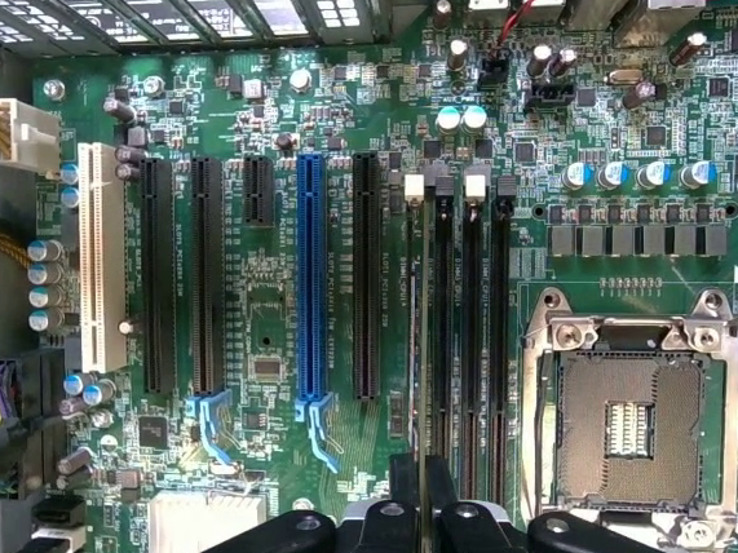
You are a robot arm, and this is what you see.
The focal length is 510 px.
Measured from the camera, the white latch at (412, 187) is 17.2 cm away.
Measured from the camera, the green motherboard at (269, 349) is 19.9 cm away.
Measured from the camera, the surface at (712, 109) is 17.7 cm away.
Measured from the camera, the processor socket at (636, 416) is 18.3 cm away.
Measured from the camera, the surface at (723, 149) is 17.7 cm away.
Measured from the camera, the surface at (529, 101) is 17.9 cm away.
